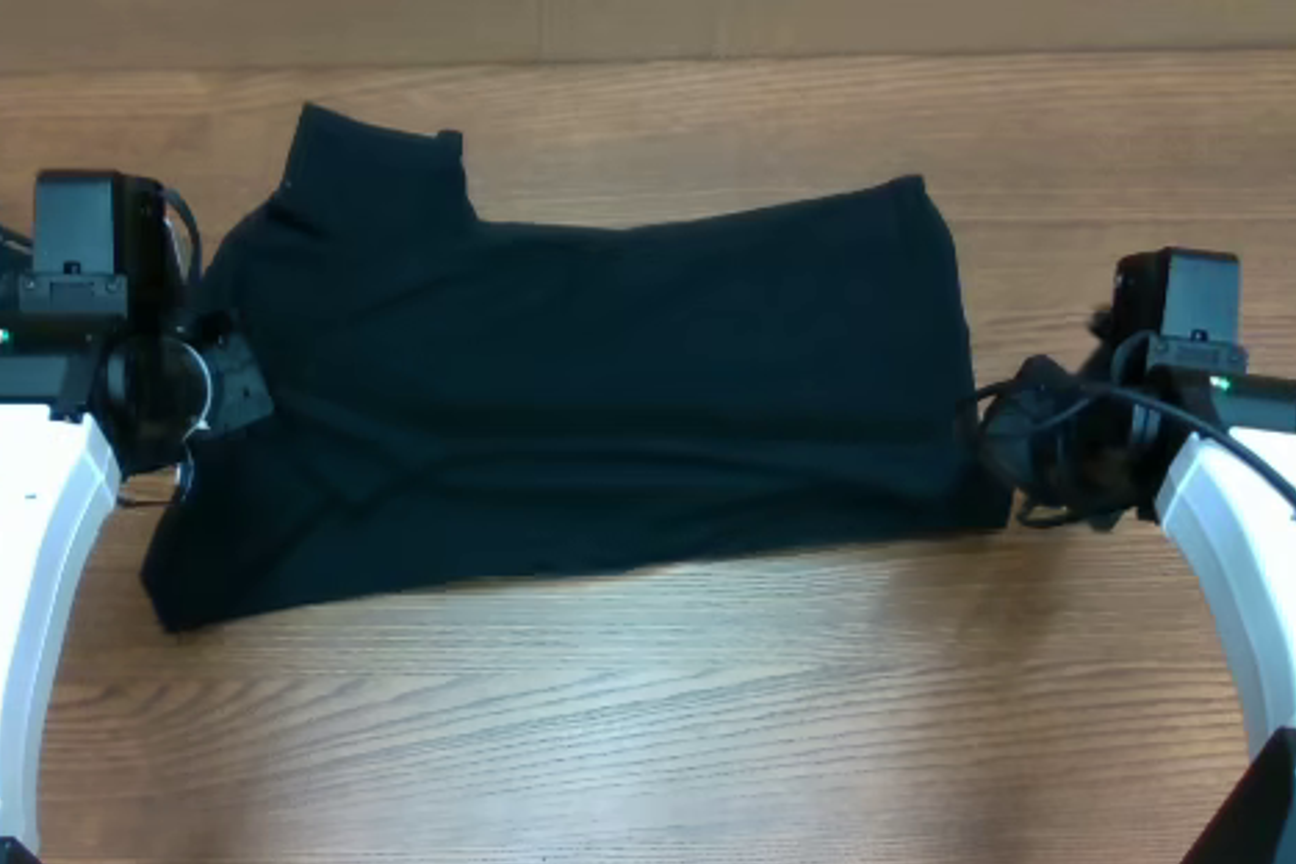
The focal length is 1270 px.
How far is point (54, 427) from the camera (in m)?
0.498
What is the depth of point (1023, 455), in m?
0.762
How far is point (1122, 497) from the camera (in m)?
0.767
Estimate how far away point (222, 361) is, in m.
0.699
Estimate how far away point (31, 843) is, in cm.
44.5
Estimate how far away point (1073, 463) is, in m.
0.712
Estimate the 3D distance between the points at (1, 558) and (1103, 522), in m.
0.619
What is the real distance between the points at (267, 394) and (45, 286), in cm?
15.0
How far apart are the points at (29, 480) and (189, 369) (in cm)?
18.7
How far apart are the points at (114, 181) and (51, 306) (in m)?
0.064
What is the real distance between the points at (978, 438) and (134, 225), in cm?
49.3
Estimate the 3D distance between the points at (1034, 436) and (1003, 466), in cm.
2.6
